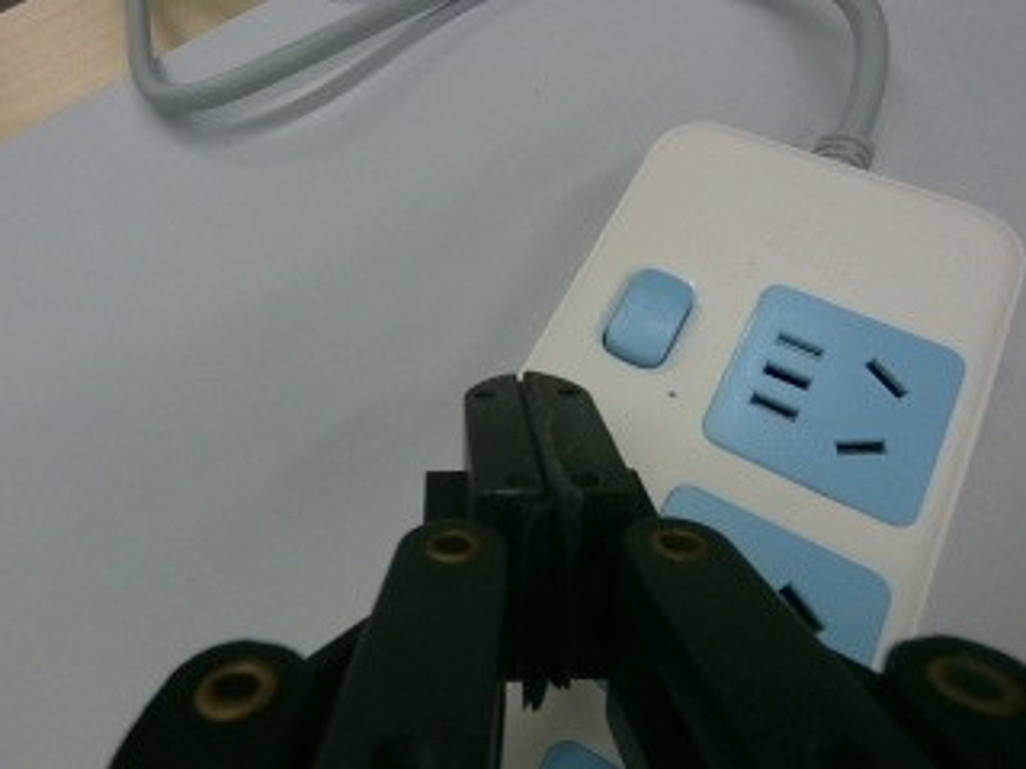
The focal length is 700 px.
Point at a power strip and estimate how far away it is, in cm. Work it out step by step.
Pixel: (777, 328)
Opposite edges: (557, 314), (970, 452)
Apparent span = sqrt((970 - 557)^2 + (452 - 314)^2) = 435 px
Real span: about 7.1 cm
Distance from the camera = focal length * real span / apparent span = 700 * 7.1 / 435 = 11.4 cm
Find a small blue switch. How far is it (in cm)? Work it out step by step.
Pixel: (655, 302)
Opposite edges: (621, 304), (678, 333)
Apparent span = sqrt((678 - 621)^2 + (333 - 304)^2) = 64 px
Real span: about 1.1 cm
Distance from the camera = focal length * real span / apparent span = 700 * 1.1 / 64 = 12.0 cm
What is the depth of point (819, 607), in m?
0.103
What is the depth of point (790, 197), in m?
0.134
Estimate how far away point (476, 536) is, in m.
0.072
